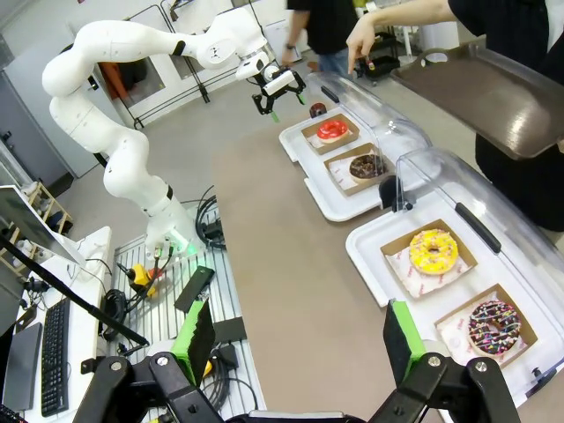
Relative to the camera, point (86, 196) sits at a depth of 3383 millimetres.
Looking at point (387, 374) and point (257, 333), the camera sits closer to point (387, 374).
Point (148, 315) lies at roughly 892 millimetres from the camera.
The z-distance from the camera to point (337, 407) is 445 millimetres.
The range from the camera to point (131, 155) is 802 millimetres.
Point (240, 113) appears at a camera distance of 3260 millimetres.
